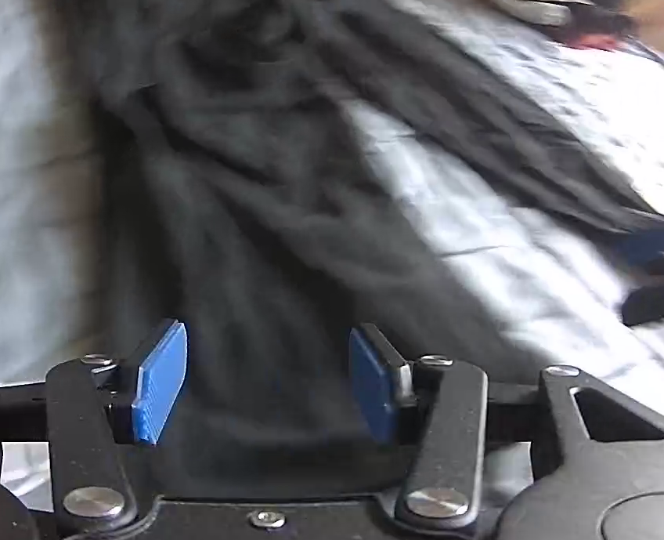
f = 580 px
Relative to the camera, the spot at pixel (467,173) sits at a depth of 0.424 m.
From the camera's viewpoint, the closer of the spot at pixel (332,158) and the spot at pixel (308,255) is the spot at pixel (308,255).
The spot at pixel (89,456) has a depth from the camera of 0.072 m.
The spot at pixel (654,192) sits 0.482 m from the camera.
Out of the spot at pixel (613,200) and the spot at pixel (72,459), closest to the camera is the spot at pixel (72,459).
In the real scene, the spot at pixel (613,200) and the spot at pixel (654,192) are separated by 0.086 m, point to point.
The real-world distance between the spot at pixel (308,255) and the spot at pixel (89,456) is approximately 0.224 m.
